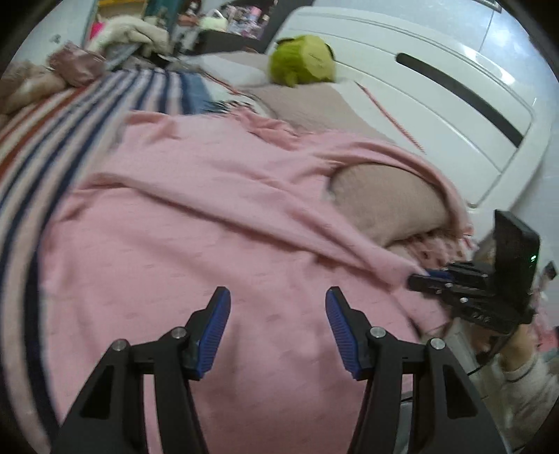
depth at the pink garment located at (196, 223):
8 inches.
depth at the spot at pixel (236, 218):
8 inches.
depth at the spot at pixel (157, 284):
6 inches.
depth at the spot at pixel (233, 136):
14 inches.
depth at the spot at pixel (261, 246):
8 inches.
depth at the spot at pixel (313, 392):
5 inches.
